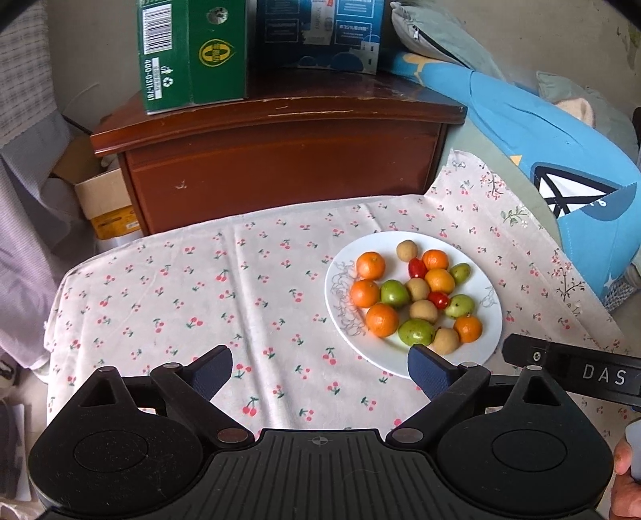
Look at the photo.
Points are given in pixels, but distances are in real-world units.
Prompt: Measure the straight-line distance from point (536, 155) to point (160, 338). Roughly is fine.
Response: 0.47 m

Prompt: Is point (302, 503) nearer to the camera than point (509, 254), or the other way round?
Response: point (302, 503)

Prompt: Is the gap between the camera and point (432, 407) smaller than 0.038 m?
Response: no

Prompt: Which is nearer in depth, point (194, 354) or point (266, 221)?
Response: point (194, 354)

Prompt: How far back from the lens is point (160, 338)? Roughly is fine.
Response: 0.27 m

